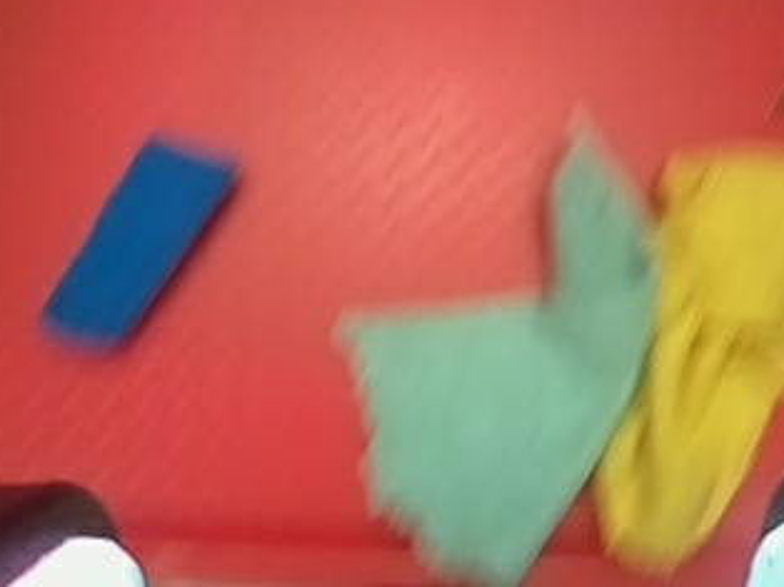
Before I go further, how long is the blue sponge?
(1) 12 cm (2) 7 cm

2

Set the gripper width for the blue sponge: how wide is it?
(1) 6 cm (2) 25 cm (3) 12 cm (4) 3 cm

4

